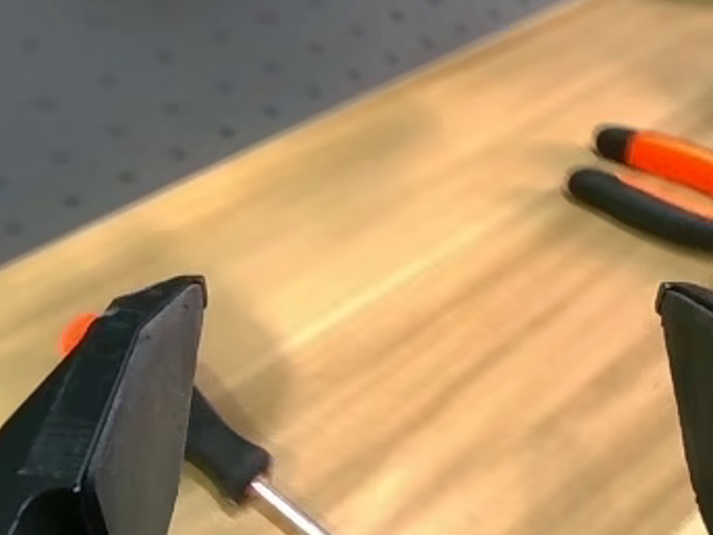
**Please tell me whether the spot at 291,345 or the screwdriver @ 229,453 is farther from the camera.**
I'd go with the spot at 291,345.

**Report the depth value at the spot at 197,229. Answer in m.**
Around 0.340 m.

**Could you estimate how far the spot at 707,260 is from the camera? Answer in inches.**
About 13.6 in.

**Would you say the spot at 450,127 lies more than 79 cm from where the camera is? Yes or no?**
no

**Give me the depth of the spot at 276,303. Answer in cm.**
Somewhere near 31.7 cm.

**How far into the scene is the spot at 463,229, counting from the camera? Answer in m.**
Looks like 0.349 m.

